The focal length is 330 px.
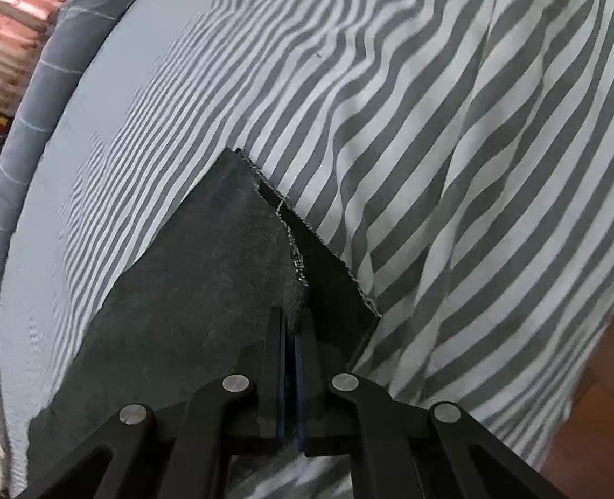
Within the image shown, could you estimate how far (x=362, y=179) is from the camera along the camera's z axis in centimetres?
12.7

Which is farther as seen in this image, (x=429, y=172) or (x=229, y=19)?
(x=229, y=19)

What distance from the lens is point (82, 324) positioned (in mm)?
245

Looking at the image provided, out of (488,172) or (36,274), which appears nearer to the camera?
(488,172)

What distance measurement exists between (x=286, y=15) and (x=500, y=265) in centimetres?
20.1

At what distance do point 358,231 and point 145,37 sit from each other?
472mm

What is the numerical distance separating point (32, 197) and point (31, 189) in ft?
0.325

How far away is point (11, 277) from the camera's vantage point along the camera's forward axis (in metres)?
0.638

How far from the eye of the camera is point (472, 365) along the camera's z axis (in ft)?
0.289

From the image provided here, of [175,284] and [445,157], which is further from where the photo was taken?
[175,284]

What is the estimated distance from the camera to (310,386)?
7.9 centimetres

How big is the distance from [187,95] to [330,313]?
8.10 inches

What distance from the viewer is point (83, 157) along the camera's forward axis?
0.365 m

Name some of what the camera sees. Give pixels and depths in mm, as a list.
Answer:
- pants (213, 275): 159 mm

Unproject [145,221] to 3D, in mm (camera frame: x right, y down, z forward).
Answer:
(-113, -18, 213)

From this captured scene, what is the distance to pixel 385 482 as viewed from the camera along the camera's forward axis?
0.159ft

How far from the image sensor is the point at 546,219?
0.272 feet

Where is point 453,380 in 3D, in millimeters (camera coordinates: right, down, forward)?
(46, 41, 91)
